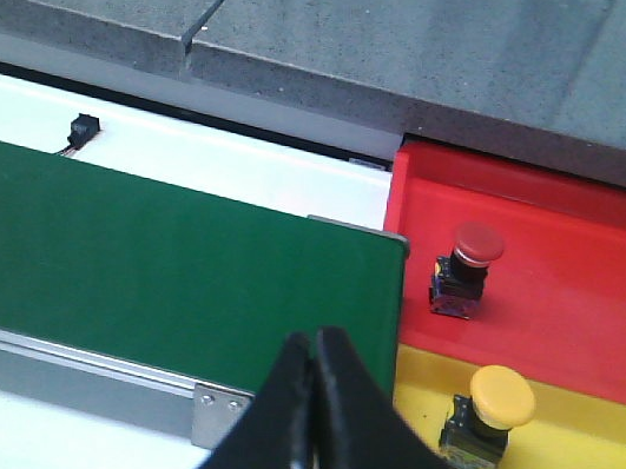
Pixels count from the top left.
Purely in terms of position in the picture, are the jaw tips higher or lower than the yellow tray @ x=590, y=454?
In the picture, the jaw tips appear higher than the yellow tray @ x=590, y=454.
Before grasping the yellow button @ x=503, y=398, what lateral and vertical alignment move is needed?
The end effector points straight at the yellow button @ x=503, y=398 after shifting 0.107 meters to the right and 0.144 meters down.
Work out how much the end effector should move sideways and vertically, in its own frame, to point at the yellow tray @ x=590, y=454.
Aligning the claw with the yellow tray @ x=590, y=454 in gripper coordinates takes 0.186 meters to the right and 0.221 meters down.
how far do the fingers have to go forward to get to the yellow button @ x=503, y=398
The axial distance from the jaws to the yellow button @ x=503, y=398 is 0.180 meters.
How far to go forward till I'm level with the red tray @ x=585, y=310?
Depth-wise, along the approach, the red tray @ x=585, y=310 lies in front of the fingers by 0.343 meters.
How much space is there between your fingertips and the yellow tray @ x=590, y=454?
The distance separating the yellow tray @ x=590, y=454 from the fingertips is 0.364 meters.
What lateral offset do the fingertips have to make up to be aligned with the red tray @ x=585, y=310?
To line the gripper up with the red tray @ x=585, y=310, it needs to move 0.229 meters to the right.
